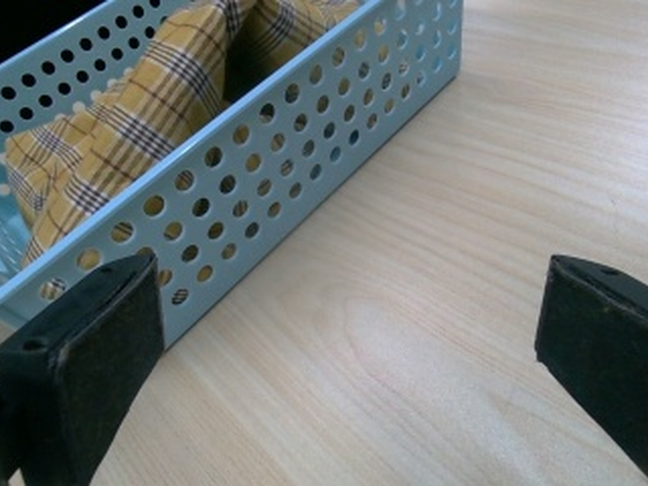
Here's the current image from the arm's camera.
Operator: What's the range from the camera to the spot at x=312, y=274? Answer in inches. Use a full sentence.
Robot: The picture puts the spot at x=312, y=274 at a depth of 8.4 inches.
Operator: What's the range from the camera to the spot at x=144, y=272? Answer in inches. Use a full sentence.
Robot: The picture puts the spot at x=144, y=272 at a depth of 3.3 inches.
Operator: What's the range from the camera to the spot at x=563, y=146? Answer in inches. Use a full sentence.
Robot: The picture puts the spot at x=563, y=146 at a depth of 9.0 inches.
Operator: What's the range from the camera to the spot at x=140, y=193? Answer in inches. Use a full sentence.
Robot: The picture puts the spot at x=140, y=193 at a depth of 5.9 inches.
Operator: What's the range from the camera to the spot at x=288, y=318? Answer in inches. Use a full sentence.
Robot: The picture puts the spot at x=288, y=318 at a depth of 8.0 inches.
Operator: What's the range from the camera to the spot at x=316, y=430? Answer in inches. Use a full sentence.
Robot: The picture puts the spot at x=316, y=430 at a depth of 6.6 inches.
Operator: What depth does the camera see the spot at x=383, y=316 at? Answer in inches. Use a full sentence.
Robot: The depth of the spot at x=383, y=316 is 7.6 inches.
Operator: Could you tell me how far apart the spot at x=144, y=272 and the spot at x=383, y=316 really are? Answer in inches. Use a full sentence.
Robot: The spot at x=144, y=272 and the spot at x=383, y=316 sit about 5.0 inches from each other.
